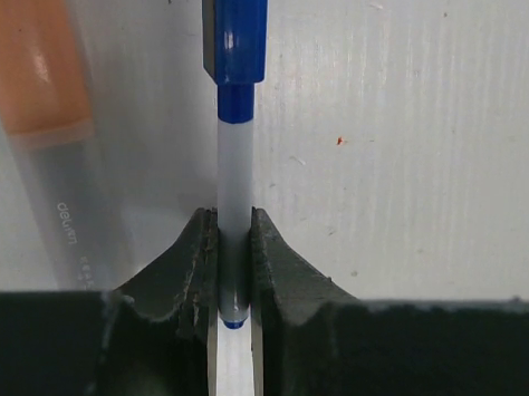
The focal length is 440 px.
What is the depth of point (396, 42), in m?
0.143
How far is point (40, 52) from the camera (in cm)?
10.9
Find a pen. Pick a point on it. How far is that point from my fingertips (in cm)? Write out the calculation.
Where the fingertips would meet: at (236, 218), depth ~ 14.9 cm
Pen: at (13, 5), depth ~ 10.4 cm
Forward = object depth - fingertip depth = 10.4 - 14.9 = -4.5 cm
Right of the fingertips ~ -5.3 cm
Down from the fingertips ~ -5.6 cm
Straight-line distance = sqrt(forward**2 + right**2 + down**2) = sqrt((-4.5)**2 + (-5.3)**2 + (-5.6)**2) = 8.9 cm
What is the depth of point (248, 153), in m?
0.113
